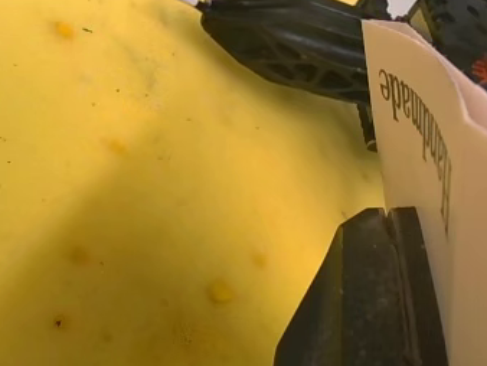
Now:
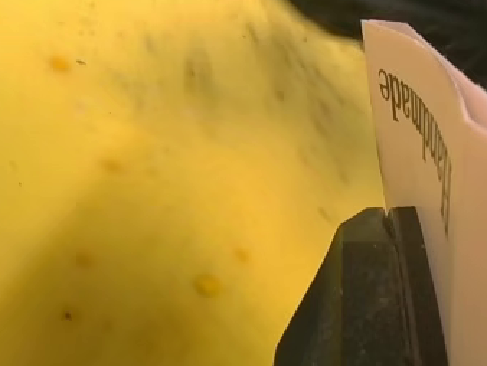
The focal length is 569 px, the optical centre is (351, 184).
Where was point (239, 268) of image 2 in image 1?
[256, 274]
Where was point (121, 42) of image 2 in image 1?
[133, 13]
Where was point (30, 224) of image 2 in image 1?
[19, 210]
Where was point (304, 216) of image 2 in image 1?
[325, 219]
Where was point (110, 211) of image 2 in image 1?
[113, 200]
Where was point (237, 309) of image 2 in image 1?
[252, 320]
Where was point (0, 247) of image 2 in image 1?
out of view
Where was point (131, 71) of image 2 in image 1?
[143, 45]
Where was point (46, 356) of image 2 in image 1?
out of view
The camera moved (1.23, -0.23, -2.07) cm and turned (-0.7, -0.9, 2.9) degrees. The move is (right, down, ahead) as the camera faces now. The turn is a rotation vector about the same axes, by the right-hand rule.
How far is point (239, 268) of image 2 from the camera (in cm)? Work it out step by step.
Match in image 1: (256, 274)
Lens distortion: small
Without the rotation = (256, 274) rotated by (0.7, 0.9, -2.9) degrees = (270, 271)
Shift in x = 270 − 239 = 31 px
Pixels from centre = 270 − 351 = -81 px
Depth = (focal length × move right − pixels from centre × move ahead) / shift = (569 × 1.23 − (-81) × (-2.07)) / 31 = (699.87 − 167.67) / 31 = 532.2 / 31 = 17.2 cm
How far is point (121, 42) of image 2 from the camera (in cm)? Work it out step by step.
Match in image 1: (133, 13)
Lens distortion: small
Without the rotation = (133, 13) rotated by (0.7, 0.9, -2.9) degrees = (134, 17)
Shift in y = 17 − 42 = -25 px
Pixels from centre = 17 − 184 = -167 px
Depth = (focal length × move down − pixels from centre × move ahead) / shift = (569 × (-0.23) − (-167) × (-2.07)) / (-25) = (-130.87 − 345.69) / (-25) = -476.56 / (-25) = 19.1 cm
